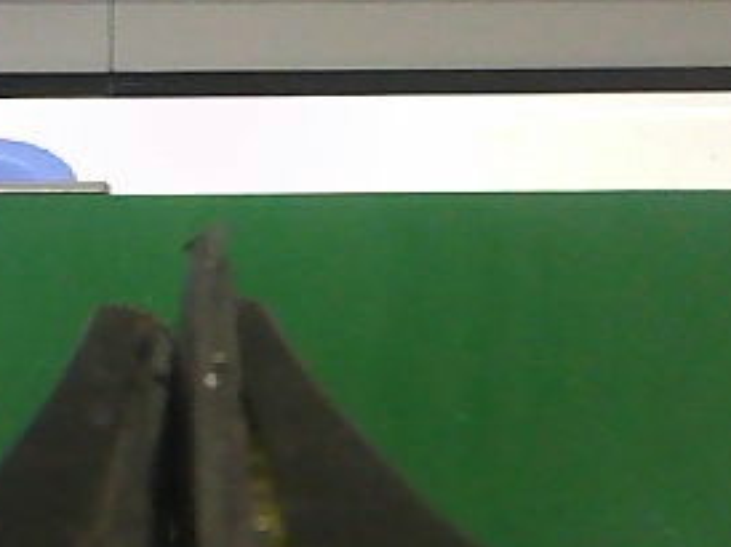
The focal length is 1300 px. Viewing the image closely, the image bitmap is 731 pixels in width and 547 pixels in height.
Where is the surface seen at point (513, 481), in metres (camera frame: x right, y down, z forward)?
(0.035, 0.050, 0.342)

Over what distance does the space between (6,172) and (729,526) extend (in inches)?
11.09

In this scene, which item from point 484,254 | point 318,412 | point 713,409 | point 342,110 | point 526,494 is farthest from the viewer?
point 342,110

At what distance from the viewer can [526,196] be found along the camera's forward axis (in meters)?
0.438

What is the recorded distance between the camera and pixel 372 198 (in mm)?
430

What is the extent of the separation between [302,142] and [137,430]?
1.578 ft

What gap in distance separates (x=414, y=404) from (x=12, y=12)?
0.977ft

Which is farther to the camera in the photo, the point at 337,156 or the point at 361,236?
the point at 337,156

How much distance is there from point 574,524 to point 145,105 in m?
0.320

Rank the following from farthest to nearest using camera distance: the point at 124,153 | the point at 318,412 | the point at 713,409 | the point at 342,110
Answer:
1. the point at 342,110
2. the point at 124,153
3. the point at 713,409
4. the point at 318,412

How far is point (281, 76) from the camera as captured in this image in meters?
0.598

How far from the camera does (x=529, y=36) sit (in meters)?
0.600

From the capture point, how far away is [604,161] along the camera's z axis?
578 mm

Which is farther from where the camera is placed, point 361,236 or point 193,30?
point 193,30

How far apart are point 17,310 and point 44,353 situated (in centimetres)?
2.0

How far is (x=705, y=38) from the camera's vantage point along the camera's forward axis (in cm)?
61.5

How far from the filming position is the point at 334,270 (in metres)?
0.400

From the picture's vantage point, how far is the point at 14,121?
1.848 feet

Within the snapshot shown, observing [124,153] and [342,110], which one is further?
[342,110]

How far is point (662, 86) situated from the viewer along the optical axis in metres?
0.630

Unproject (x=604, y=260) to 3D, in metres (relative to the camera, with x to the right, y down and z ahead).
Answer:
(0.071, -0.005, 0.416)

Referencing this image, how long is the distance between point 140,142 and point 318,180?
0.080 meters

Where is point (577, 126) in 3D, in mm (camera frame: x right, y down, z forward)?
(94, -66, 599)
